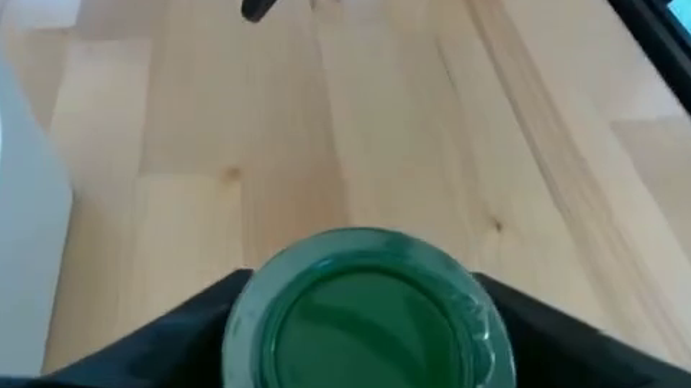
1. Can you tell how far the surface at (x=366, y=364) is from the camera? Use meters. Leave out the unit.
0.067
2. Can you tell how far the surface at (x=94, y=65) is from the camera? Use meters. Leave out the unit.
0.249
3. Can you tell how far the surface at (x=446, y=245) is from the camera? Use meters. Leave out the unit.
0.201
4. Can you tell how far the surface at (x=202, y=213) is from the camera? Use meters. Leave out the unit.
0.202
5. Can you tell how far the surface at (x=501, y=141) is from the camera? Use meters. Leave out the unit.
0.235
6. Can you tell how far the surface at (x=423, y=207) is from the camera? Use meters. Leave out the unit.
0.211
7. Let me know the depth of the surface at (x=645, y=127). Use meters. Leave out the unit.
0.247
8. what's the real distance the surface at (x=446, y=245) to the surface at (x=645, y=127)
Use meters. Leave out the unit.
0.131
